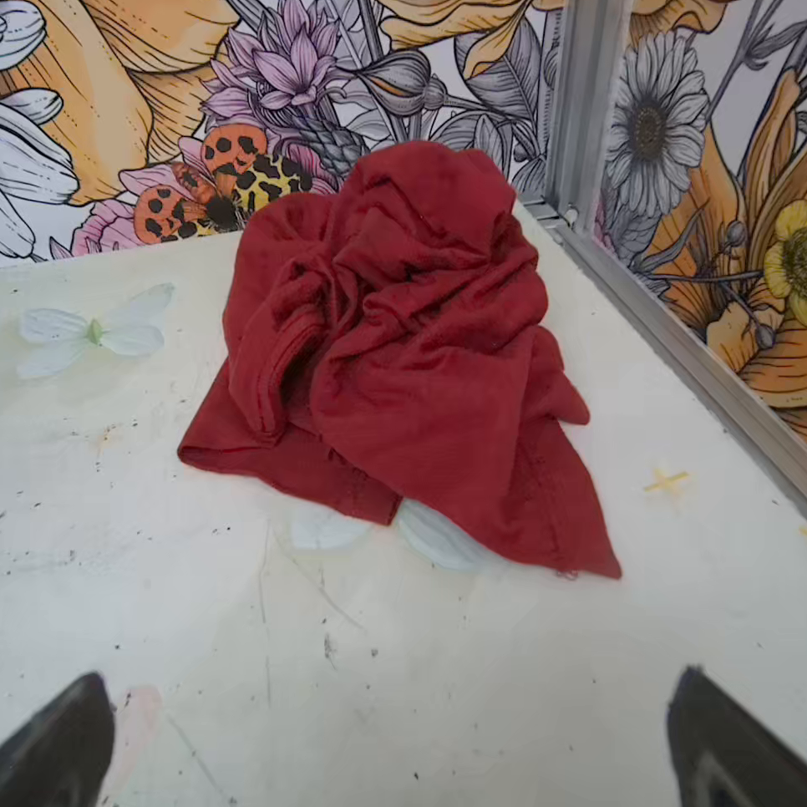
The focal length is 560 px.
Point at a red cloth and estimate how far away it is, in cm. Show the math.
Location: (390, 388)
Edges: (404, 496), (494, 166)
Apparent size = sqrt((494 - 404)^2 + (496 - 166)^2) = 342 px
Actual size ≈ 16.1 cm
Distance from the camera = focal length * actual size / apparent size = 560 * 16.1 / 342 = 26.4 cm
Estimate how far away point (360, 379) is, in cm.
26.5
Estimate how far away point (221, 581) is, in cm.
23.4
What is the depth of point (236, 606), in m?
0.225
